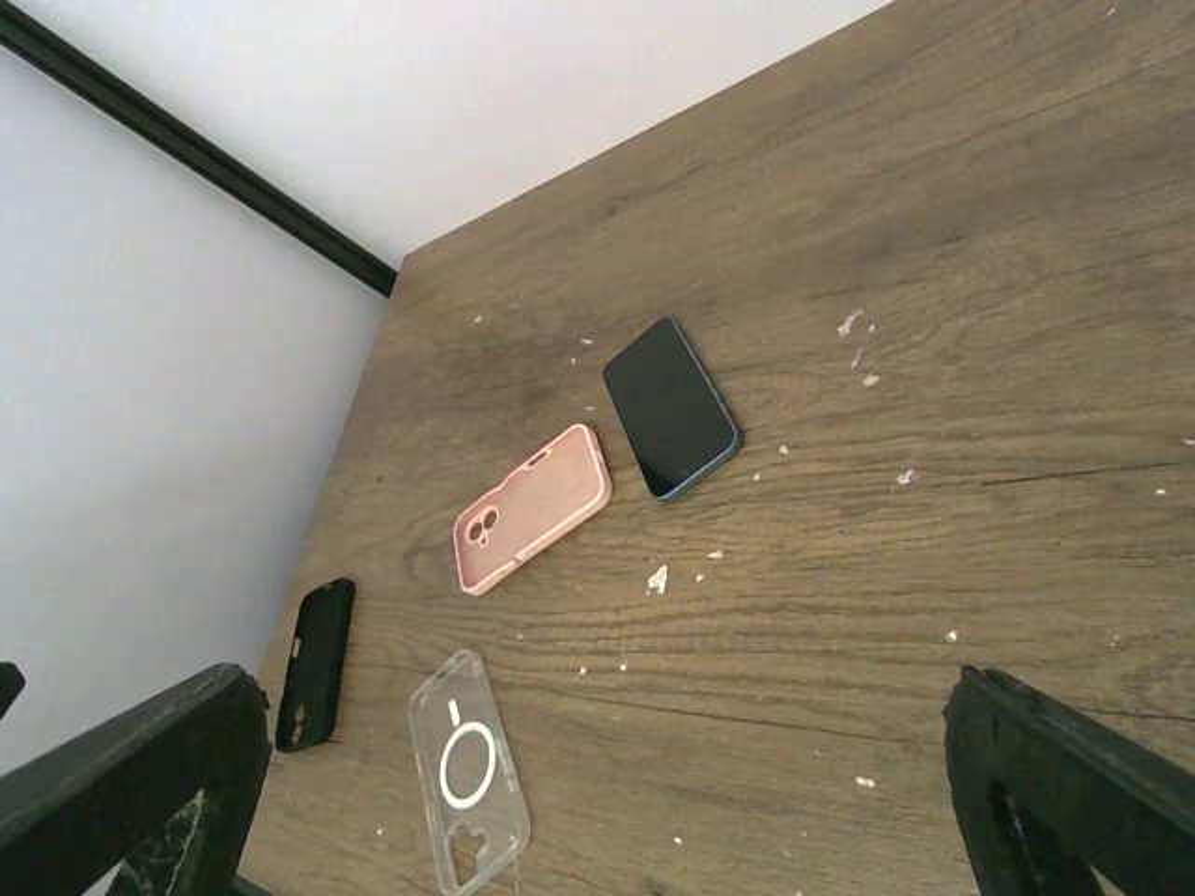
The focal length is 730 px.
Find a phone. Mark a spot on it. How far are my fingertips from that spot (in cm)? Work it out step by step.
Where the fingertips would meet: pixel (605, 710), depth ≈ 9.5 cm
Phone: pixel (682, 434), depth ≈ 48.7 cm
Ahead = object depth − fingertip depth = 48.7 − 9.5 = 39.2 cm
Right of the fingertips ≈ 5.7 cm
Down from the fingertips ≈ -4.4 cm
Total distance = √(ahead² + right² + down²) = √(39.2² + 5.7² + (-4.4)²) = 39.9 cm
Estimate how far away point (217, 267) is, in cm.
84.1
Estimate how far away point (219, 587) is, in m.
0.80
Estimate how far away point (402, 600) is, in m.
0.63
